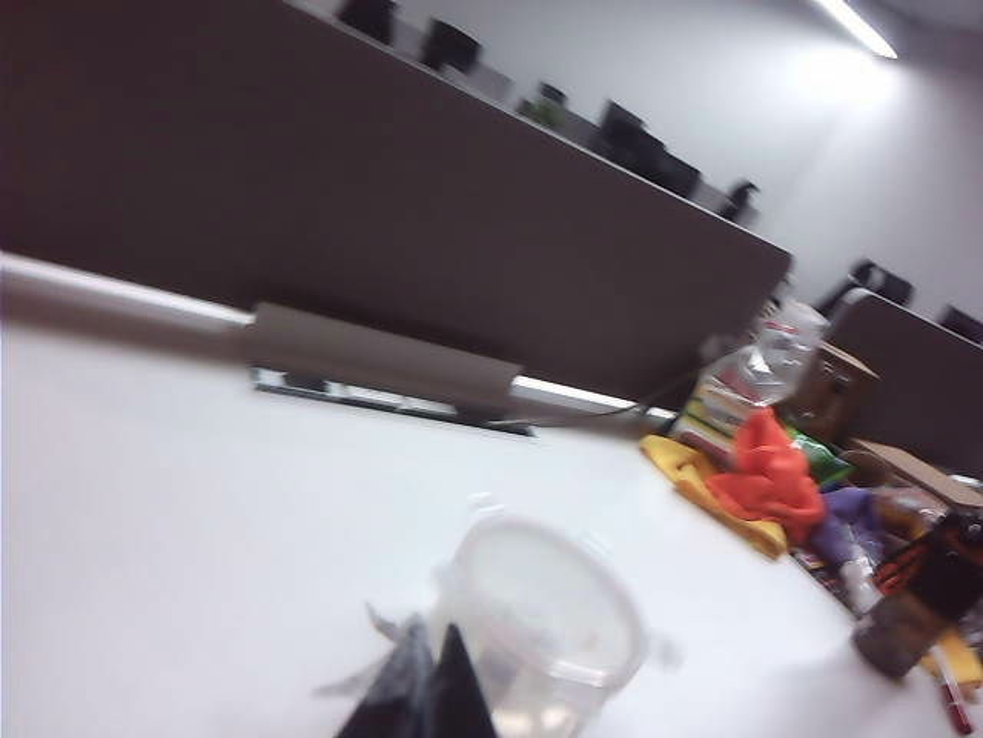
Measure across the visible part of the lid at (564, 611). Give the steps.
True span ≈ 15.2 cm
Endpoints: (458, 549), (643, 657)
Span in the image = √((643 - 458)² + (657 - 549)²) = 214 px
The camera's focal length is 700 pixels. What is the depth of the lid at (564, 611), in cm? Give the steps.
Depth = focal length × true span / span in the image = 700 × 15.2 / 214 = 49.7 cm
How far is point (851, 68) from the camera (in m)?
4.111
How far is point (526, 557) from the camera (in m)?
0.573
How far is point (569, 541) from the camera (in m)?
0.586
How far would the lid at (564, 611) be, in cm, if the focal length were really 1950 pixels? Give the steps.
Depth = focal length × true span / span in the image = 1950 × 15.2 / 214 = 138.5 cm
